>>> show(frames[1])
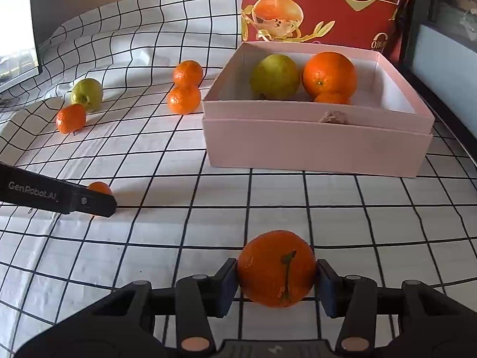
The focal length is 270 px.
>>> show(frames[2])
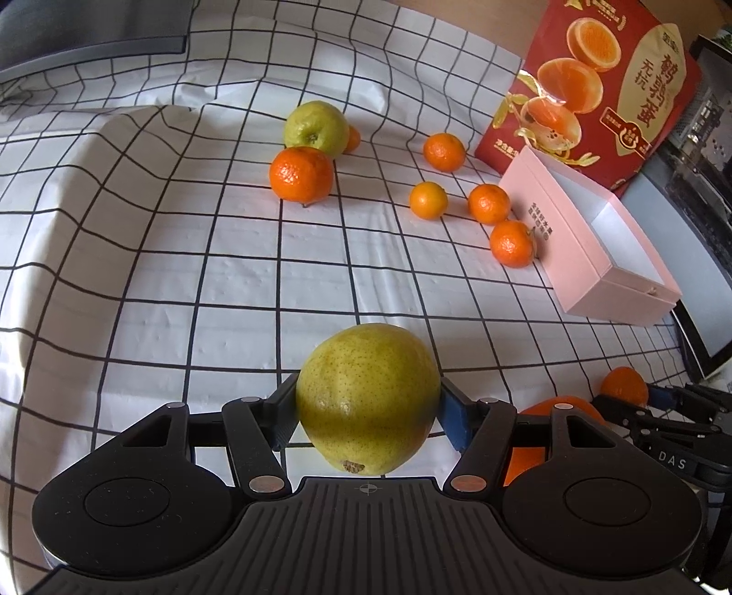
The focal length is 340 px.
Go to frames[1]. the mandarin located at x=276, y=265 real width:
4 centimeters
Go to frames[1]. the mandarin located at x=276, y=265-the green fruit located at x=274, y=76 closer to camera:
the mandarin
